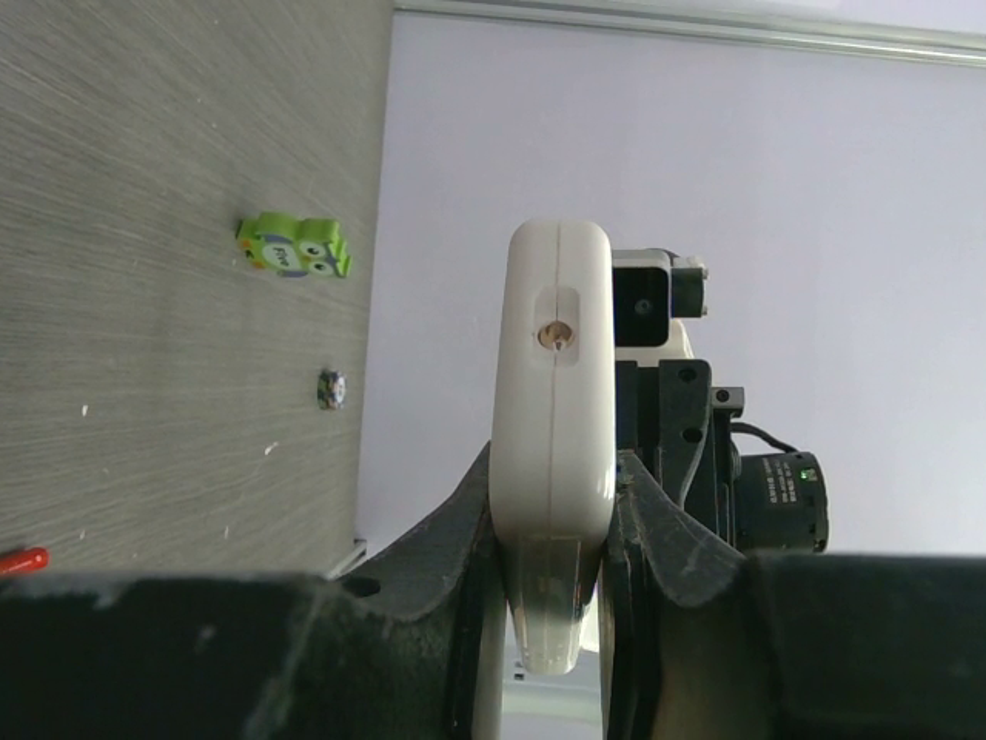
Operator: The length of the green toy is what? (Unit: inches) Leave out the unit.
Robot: 2.9
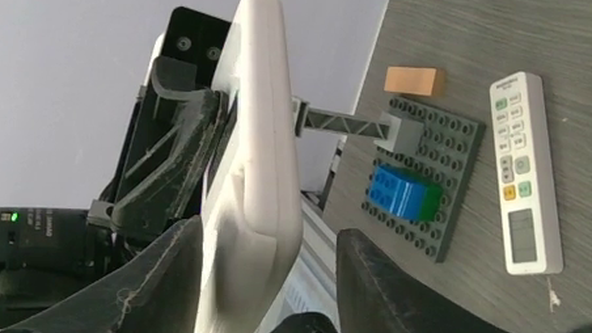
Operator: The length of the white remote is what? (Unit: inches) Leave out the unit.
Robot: 5.8
